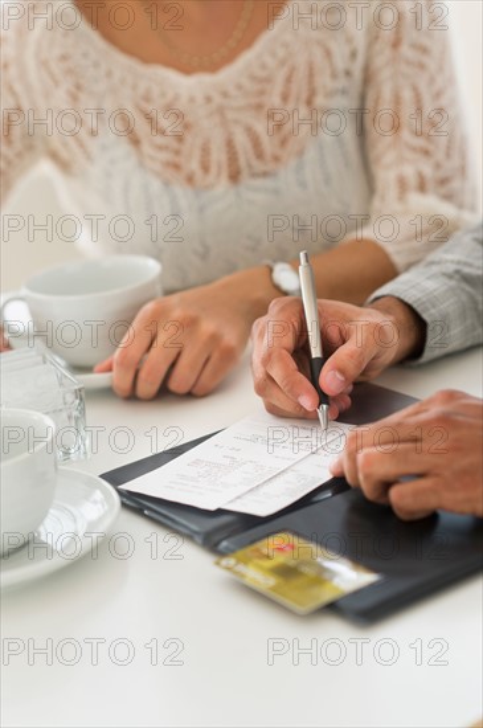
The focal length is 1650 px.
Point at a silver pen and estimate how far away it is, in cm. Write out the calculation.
Pixel: (314, 334)
Opposite edges: (303, 250), (324, 430)
Apparent size = sqrt((324 - 303)^2 + (430 - 250)^2) = 181 px
Actual size ≈ 12.5 cm
Depth = focal length * actual size / apparent size = 1650 * 12.5 / 181 = 114.0 cm
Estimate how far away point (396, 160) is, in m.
1.487
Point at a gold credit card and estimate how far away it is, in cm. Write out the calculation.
Pixel: (297, 572)
Opposite edges: (217, 559), (381, 577)
Apparent size = sqrt((381 - 217)^2 + (577 - 559)^2) = 165 px
Actual size ≈ 9.3 cm
Depth = focal length * actual size / apparent size = 1650 * 9.3 / 165 = 93.0 cm
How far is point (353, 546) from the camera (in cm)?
94.9
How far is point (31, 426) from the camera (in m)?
0.990
